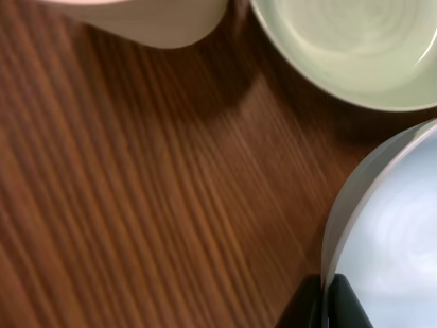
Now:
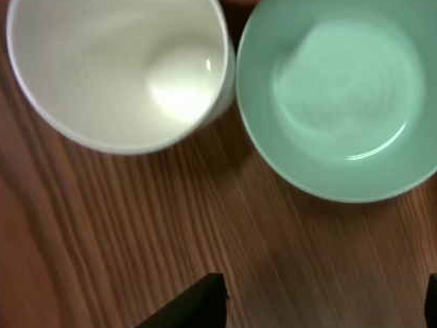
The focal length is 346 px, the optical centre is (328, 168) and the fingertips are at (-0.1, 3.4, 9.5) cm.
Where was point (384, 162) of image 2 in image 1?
[411, 85]
